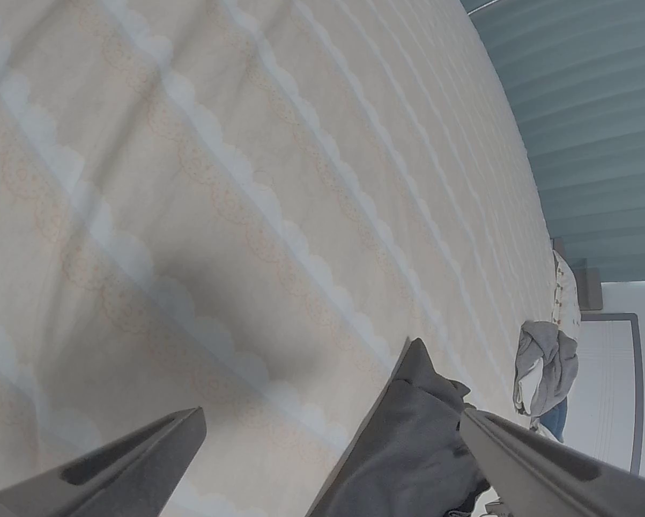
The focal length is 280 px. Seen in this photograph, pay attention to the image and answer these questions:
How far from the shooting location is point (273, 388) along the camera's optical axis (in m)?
0.15

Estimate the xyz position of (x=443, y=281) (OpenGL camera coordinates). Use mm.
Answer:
(135, -24, -296)

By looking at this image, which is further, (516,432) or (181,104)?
(181,104)

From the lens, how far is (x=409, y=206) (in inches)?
10.50

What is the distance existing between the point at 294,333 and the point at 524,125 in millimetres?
1600

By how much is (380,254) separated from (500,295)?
1.152 ft

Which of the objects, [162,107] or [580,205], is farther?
[580,205]

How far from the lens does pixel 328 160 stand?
20.3 cm

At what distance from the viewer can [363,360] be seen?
0.20 m

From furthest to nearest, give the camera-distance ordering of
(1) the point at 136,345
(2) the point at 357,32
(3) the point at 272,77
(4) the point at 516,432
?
(2) the point at 357,32
(3) the point at 272,77
(1) the point at 136,345
(4) the point at 516,432

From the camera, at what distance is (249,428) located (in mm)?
138

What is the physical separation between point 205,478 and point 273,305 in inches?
4.13

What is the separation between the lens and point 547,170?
1207mm

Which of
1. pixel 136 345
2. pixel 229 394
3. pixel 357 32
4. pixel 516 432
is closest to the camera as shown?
pixel 516 432

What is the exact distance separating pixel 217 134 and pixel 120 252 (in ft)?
0.27

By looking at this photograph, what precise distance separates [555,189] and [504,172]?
3.591ft

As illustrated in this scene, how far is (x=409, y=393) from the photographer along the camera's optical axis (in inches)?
8.07

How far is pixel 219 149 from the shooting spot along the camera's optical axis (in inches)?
5.86

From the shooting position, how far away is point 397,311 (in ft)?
0.78

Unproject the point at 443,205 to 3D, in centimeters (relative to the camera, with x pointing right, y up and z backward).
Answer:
(14.3, 6.4, -31.6)

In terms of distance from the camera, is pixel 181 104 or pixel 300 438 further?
pixel 300 438

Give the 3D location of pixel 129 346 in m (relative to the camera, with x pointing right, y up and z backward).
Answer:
(-0.088, -0.038, -0.108)

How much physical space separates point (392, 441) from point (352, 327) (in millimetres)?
95
